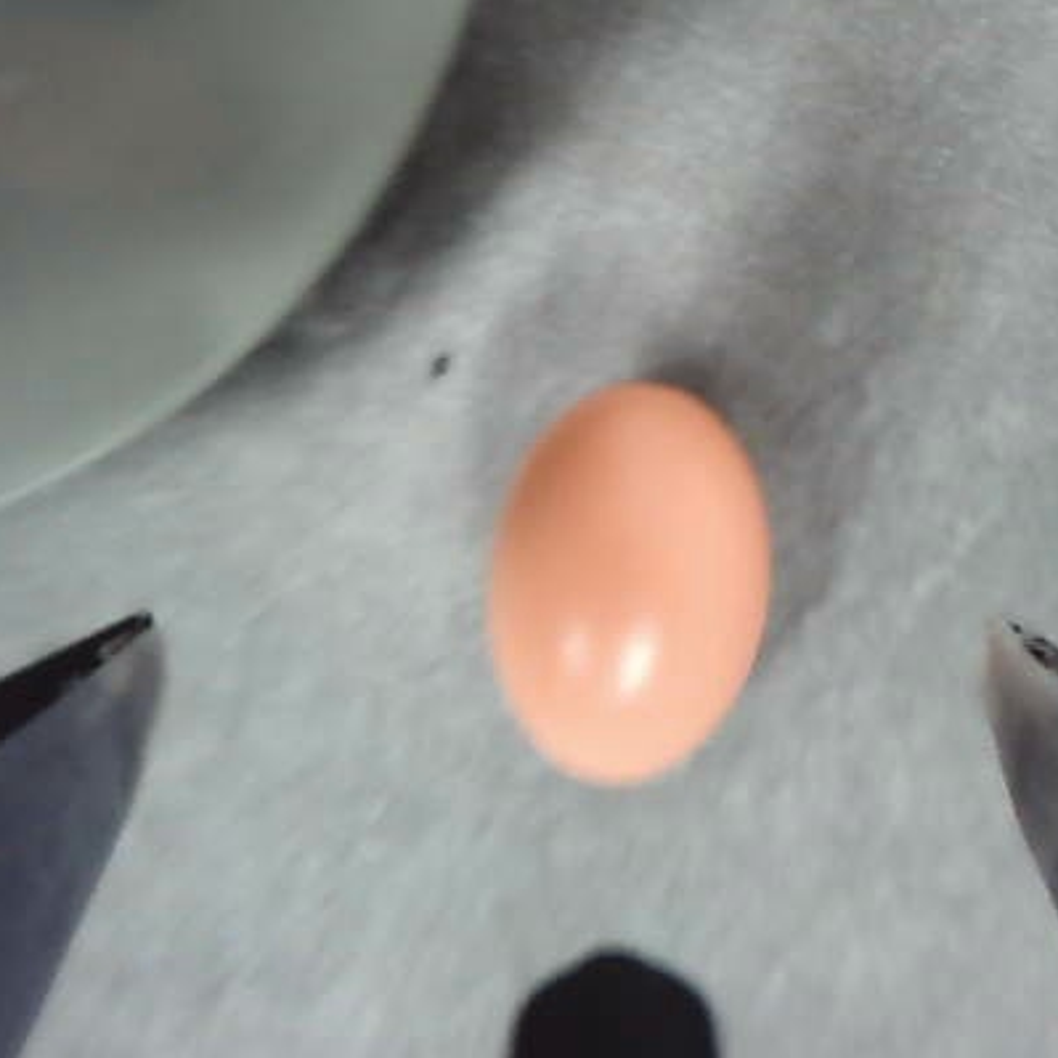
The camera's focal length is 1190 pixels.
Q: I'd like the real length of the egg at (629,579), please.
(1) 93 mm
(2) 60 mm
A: 2
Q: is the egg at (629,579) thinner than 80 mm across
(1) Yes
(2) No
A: 1
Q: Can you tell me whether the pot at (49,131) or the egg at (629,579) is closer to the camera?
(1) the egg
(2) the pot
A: 2
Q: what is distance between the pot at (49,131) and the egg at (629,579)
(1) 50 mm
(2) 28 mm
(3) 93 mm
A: 3
